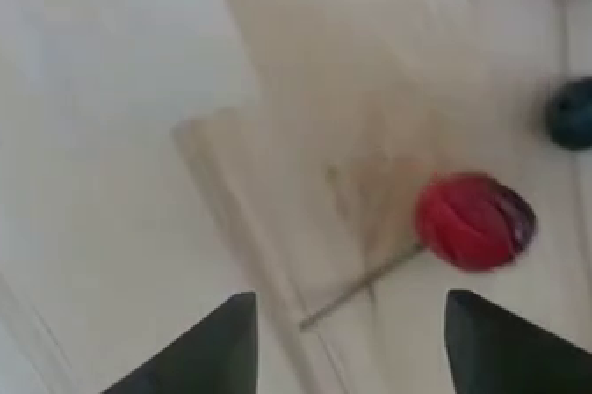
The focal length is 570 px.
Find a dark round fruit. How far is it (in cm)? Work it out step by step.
Position in the image: (587, 108)
Edge pixels: (587, 78), (587, 148)
Apparent size = 148 - 78 = 70 px
Physical size ≈ 1.4 cm
Distance from the camera = focal length * physical size / apparent size = 570 * 1.4 / 70 = 11.4 cm
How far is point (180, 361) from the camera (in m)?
0.076
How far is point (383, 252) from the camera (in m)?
0.127
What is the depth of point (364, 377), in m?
0.137
